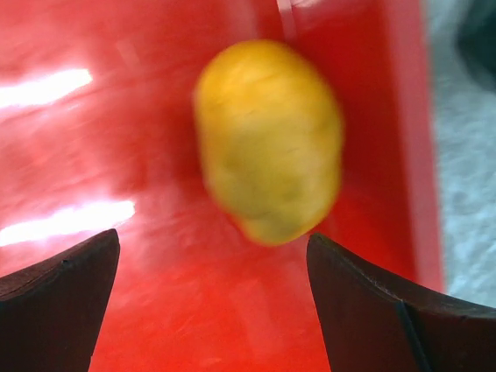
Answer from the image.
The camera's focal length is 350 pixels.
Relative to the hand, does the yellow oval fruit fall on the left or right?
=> Right
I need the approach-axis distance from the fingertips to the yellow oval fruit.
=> Approximately 2.3 cm
